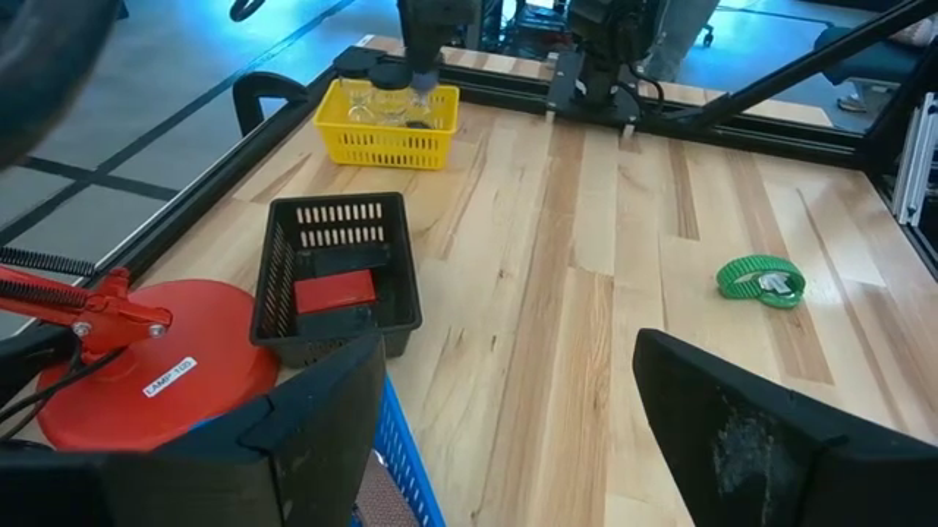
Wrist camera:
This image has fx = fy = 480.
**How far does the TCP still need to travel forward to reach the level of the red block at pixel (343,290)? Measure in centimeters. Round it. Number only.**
26

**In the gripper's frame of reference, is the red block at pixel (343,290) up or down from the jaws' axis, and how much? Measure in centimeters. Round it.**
down 9

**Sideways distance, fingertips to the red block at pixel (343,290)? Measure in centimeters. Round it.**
left 12

